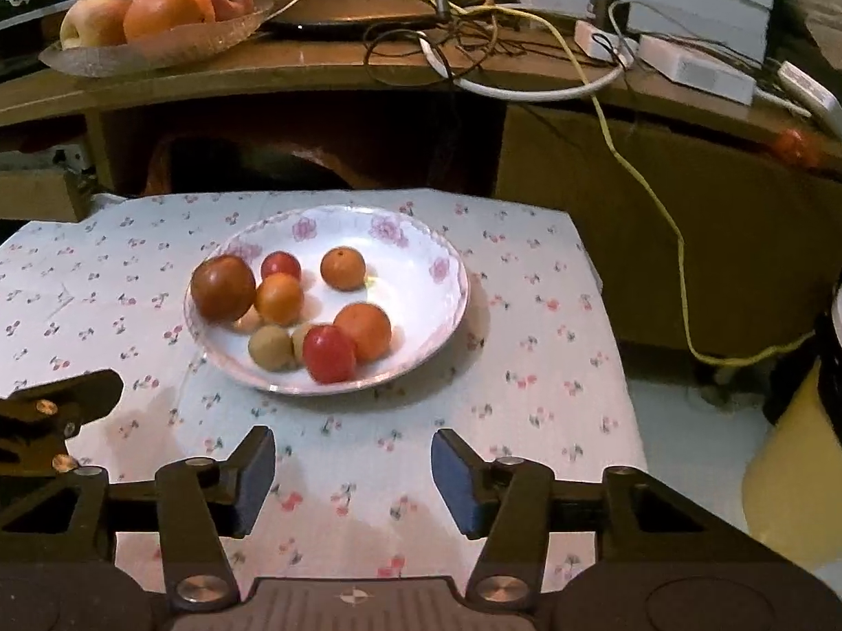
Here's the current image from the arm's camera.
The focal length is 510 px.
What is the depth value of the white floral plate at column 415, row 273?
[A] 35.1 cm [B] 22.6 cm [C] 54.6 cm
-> [A] 35.1 cm
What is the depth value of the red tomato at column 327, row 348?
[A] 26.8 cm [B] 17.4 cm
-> [A] 26.8 cm
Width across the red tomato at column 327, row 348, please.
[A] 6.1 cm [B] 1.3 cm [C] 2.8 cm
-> [C] 2.8 cm
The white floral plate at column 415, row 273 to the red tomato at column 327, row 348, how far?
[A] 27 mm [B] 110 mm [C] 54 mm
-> [B] 110 mm
